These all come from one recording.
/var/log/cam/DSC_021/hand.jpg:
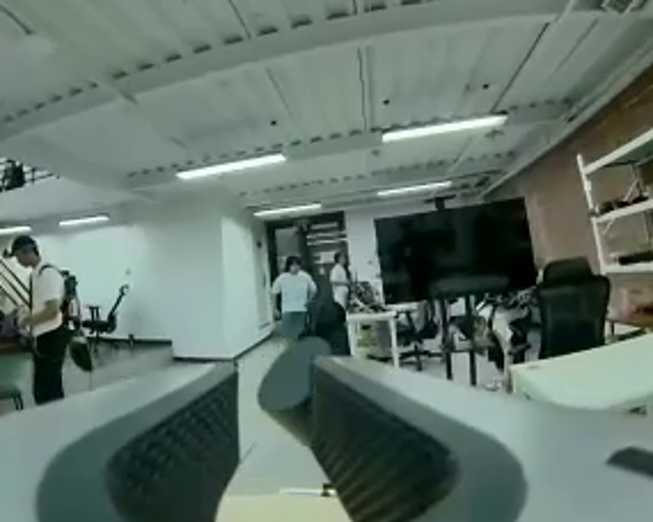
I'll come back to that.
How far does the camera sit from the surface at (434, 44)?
239 centimeters.

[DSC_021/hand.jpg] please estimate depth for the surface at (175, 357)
518 centimeters.

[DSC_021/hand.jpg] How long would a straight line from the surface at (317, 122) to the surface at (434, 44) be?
161 centimeters.

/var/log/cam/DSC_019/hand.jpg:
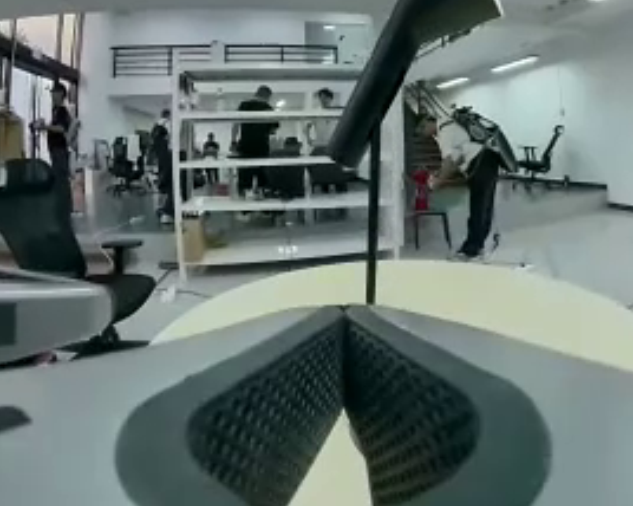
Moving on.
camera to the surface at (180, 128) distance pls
300 centimeters.

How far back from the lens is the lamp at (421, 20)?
27 centimeters.

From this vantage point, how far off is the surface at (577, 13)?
313 centimeters.

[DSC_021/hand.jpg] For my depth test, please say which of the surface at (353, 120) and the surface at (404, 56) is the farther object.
The surface at (353, 120).

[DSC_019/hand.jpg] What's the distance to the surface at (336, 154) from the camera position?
37 centimeters.

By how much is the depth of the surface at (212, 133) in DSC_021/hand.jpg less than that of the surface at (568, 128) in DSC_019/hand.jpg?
111 centimeters.

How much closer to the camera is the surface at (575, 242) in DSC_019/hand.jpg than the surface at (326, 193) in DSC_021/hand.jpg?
148 centimeters.

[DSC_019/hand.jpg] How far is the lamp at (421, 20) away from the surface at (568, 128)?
604 centimeters.

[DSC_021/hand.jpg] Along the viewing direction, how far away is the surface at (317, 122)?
366 centimeters.

